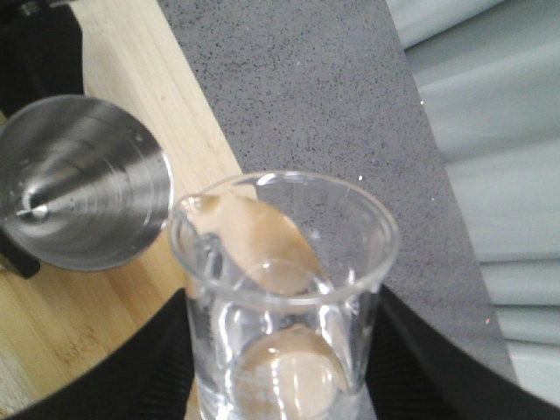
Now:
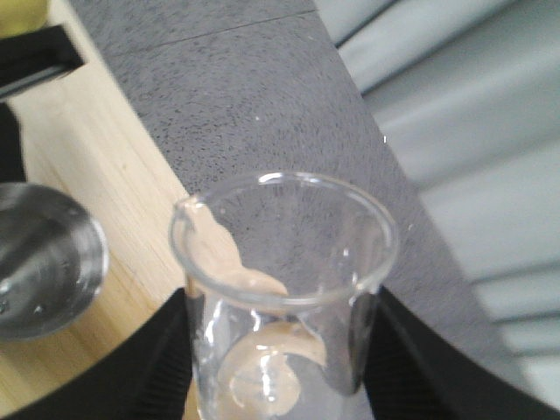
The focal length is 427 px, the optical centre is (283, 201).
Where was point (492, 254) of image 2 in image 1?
[508, 236]
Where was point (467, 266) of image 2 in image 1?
[480, 245]
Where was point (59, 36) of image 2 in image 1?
moved
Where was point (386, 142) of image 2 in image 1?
[422, 106]
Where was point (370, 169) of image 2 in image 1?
[402, 134]
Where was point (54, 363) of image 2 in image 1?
[78, 294]
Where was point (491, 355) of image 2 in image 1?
[487, 334]
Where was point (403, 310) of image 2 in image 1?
on the gripper
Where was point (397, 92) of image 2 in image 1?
[443, 55]
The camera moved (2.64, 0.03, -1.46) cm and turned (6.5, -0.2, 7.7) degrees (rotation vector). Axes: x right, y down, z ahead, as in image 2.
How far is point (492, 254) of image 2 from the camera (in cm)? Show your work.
Match in image 1: (508, 236)
Lens distortion: small
Corrected for the turn = (508, 236) rotated by (-6.5, 0.2, -7.7) degrees = (519, 254)
Disparity in x = 519 - 492 = 27 px
Pixels from centre = 519 - 283 = 236 px
Depth = (focal length × move right - pixels from centre × move ahead) / disparity = (427 × 2.64 - 236 × (-1.46)) / 27 = (1127.28 - (-344.56)) / 27 = 1471.84 / 27 = 54.5 cm
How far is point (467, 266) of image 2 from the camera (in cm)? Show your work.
Match in image 1: (480, 245)
Lens distortion: small
Corrected for the turn = (480, 245) rotated by (-6.5, 0.2, -7.7) degrees = (492, 267)
Disparity in x = 492 - 467 = 25 px
Pixels from centre = 492 - 283 = 209 px
Depth = (focal length × move right - pixels from centre × move ahead) / disparity = (427 × 2.64 - 209 × (-1.46)) / 25 = (1127.28 - (-305.14)) / 25 = 1432.42 / 25 = 57.3 cm
